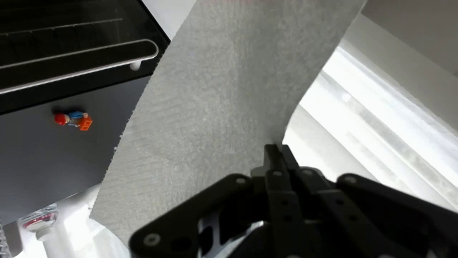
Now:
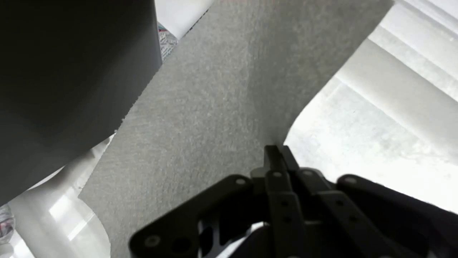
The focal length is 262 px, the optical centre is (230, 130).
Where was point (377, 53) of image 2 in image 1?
[329, 138]
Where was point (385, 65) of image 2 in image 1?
[334, 147]
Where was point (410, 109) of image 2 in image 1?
hidden
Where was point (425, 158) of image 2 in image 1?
hidden
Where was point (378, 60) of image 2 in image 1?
[330, 143]
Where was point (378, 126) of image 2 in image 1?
hidden
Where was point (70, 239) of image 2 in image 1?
out of view
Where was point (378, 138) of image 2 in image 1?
hidden
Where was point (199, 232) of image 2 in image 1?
on the gripper
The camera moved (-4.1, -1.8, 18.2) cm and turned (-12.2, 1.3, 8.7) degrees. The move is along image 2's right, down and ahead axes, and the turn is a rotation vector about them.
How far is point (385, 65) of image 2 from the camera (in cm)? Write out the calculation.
Match in image 1: (334, 147)
Lens distortion: small
Corrected for the turn = (334, 147) rotated by (12.2, -1.3, -8.7) degrees = (326, 76)
Disparity in x = 326 − 385 = -59 px
Pixels from centre = 326 − 230 = 96 px
Depth = (focal length × move right − pixels from centre × move ahead) ÷ disparity = (262 × (-4.1) − 96 × 18.2) ÷ (-59) = (-1074.2 − 1747.2) ÷ (-59) = -2821.4 ÷ (-59) = 47.8 cm
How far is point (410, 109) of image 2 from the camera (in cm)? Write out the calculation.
Match in image 1: hidden, so can't triangulate
Depth by eye ≈ 46.2 cm
